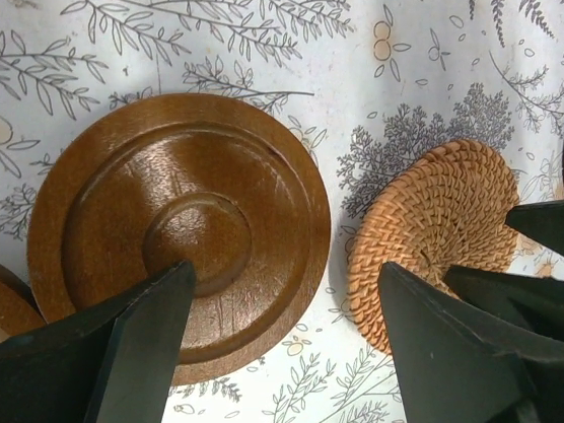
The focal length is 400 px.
Q1. Between the dark brown coaster located at (x=180, y=234) and the surface at (x=146, y=256), what's the distance?
A1. Straight-line distance, the dark brown coaster located at (x=180, y=234) to the surface at (x=146, y=256): 13 millimeters.

Q2. Need depth of the dark brown coaster located at (x=180, y=234) from the camera.
A2. Along the camera's viewing axis, the dark brown coaster located at (x=180, y=234) is 142 millimeters out.

Q3. Which of the surface at (x=266, y=259) and the surface at (x=206, y=123) is the camera farther from?
A3. Between the surface at (x=266, y=259) and the surface at (x=206, y=123), the more distant from the lens is the surface at (x=266, y=259).

Q4. Depth to the surface at (x=205, y=54), please.
A4. Seen from the camera, the surface at (x=205, y=54) lies at a depth of 143 millimeters.

